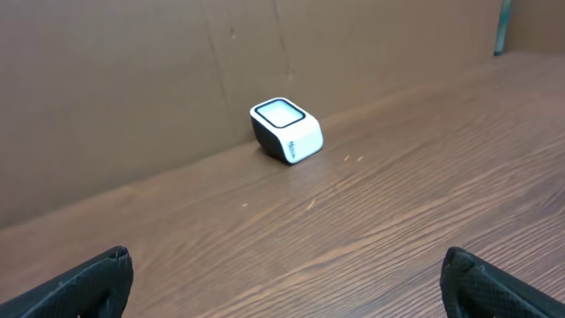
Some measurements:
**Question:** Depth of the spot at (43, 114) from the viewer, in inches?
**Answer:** 19.9 in

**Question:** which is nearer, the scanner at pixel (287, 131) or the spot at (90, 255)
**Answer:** The spot at (90, 255)

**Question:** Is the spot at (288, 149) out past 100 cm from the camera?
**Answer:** No

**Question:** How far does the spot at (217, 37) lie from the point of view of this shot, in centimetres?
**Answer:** 56.6 cm

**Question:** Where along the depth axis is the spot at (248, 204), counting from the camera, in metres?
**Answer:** 0.446 m

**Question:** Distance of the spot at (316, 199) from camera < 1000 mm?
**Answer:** Yes

